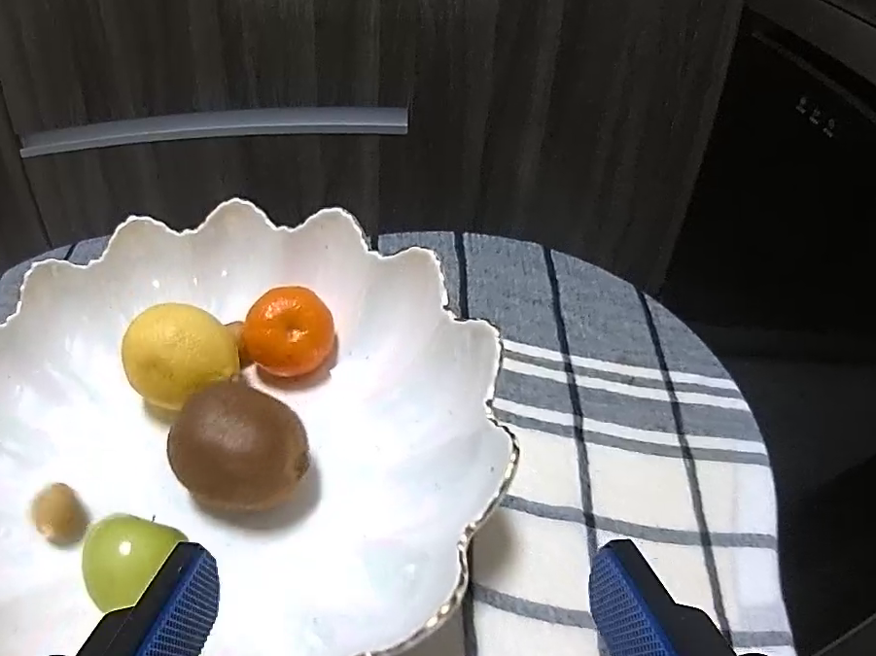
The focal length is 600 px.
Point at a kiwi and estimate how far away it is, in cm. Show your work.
Location: (234, 444)
Edges: (178, 414), (296, 485)
Size in the image = √((296 - 178)² + (485 - 414)²) = 138 px
Actual size ≈ 5.9 cm
Depth = focal length · actual size / size in the image = 600 · 5.9 / 138 = 25.7 cm
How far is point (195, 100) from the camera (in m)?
0.704
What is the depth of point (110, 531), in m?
0.208
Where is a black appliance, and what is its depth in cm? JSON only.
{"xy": [860, 263], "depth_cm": 41.2}
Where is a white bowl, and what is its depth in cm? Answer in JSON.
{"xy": [336, 579], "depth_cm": 24.8}
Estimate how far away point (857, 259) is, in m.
0.418
